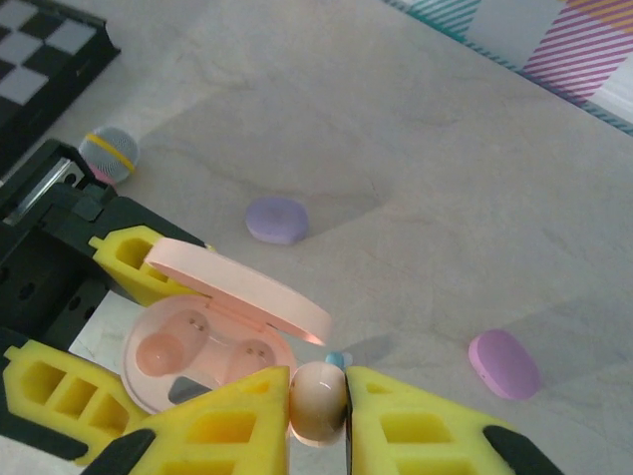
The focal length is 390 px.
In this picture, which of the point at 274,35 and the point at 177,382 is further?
the point at 274,35

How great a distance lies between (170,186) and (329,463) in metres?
0.30

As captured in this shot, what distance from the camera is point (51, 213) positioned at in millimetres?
134

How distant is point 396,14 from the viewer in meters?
0.53

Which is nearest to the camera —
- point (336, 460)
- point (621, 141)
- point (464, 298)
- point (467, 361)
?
point (336, 460)

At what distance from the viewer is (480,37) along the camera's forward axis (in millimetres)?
516

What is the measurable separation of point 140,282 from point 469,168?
0.39 m

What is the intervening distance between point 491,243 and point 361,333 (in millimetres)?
164

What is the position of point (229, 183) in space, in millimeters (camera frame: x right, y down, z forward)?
(-91, -57, 410)

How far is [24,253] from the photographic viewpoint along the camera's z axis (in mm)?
132

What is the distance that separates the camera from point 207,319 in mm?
131

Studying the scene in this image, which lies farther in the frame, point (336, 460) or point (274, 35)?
point (274, 35)

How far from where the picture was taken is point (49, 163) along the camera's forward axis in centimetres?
14.6

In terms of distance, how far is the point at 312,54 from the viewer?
495 millimetres

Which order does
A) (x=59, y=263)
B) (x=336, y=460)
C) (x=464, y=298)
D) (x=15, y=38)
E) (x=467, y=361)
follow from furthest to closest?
(x=15, y=38) → (x=464, y=298) → (x=467, y=361) → (x=336, y=460) → (x=59, y=263)

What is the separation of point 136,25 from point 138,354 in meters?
0.52

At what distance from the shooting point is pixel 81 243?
13.3 centimetres

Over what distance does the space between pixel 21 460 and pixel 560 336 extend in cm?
46.6

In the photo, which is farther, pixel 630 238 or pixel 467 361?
pixel 630 238

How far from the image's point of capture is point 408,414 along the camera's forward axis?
7.0 cm

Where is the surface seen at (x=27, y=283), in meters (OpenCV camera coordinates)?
(-0.104, 0.017, 0.138)

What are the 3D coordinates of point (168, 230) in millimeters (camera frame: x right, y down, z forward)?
(-55, -3, 145)

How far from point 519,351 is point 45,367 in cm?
33.4
